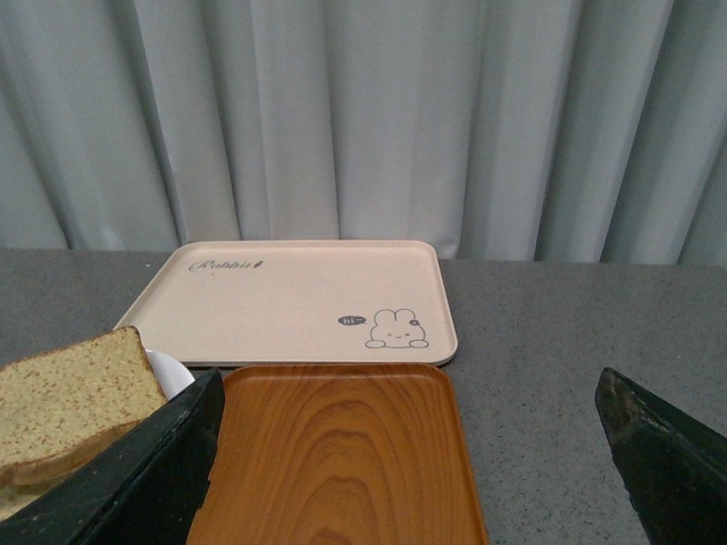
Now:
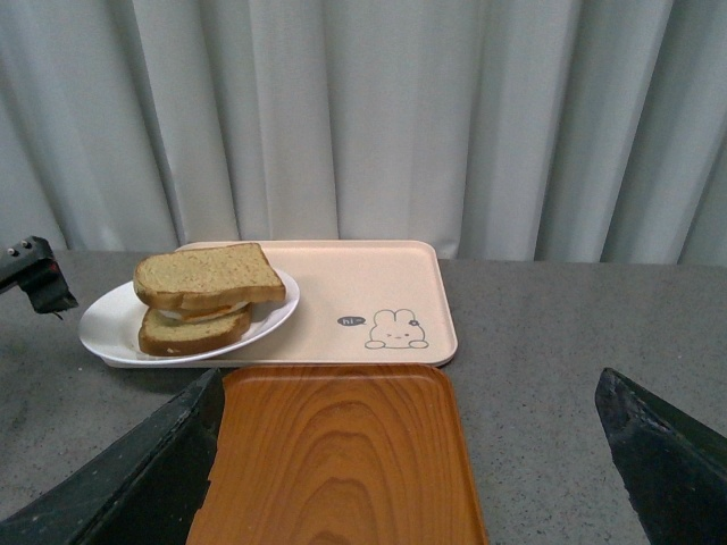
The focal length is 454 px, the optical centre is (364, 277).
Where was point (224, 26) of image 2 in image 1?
[225, 27]
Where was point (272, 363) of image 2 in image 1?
[272, 363]
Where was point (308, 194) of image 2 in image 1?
[309, 194]
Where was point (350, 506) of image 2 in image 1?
[351, 505]
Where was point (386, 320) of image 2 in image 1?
[387, 320]
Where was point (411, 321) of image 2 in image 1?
[412, 321]
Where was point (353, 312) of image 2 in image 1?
[354, 312]
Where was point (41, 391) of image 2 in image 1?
hidden
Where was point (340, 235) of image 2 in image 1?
[340, 235]
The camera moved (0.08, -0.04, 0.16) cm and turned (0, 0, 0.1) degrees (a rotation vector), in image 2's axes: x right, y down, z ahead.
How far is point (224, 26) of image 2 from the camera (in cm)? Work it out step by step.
In image 1: (225, 27)
Lens distortion: small
Without the rotation = (225, 27) rotated by (0, 0, -0.1) degrees = (225, 27)
Shift in x = 225 - 224 = 1 px, too small to triangulate
Estimated depth ≈ 53.4 cm
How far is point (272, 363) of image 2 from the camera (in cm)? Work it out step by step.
In image 1: (272, 363)
Lens distortion: small
Without the rotation = (272, 363) rotated by (0, 0, -0.1) degrees = (272, 363)
Shift in x = 272 - 272 = 0 px, too small to triangulate
Estimated depth ≈ 45.5 cm
